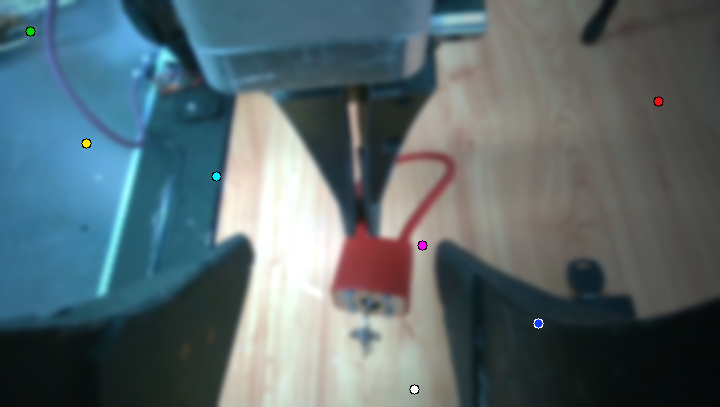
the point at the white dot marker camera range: 306 mm
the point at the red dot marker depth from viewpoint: 355 mm
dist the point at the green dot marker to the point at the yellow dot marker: 301 mm
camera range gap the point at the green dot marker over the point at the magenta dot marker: 261 mm
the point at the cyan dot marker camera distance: 430 mm
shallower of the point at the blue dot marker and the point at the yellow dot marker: the point at the blue dot marker
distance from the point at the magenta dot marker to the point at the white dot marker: 126 mm
